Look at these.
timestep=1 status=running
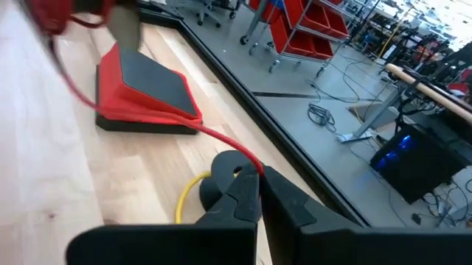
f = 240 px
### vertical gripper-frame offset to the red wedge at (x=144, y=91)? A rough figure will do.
The red wedge at (x=144, y=91) is 12 millimetres up.

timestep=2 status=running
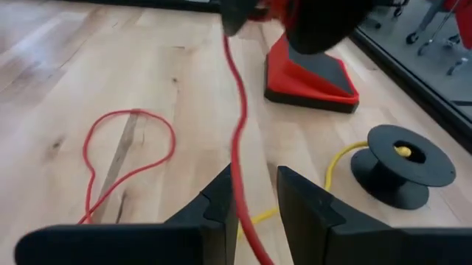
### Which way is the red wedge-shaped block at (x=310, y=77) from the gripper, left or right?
Easy: right.

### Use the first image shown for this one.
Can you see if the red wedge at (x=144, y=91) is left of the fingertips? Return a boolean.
True

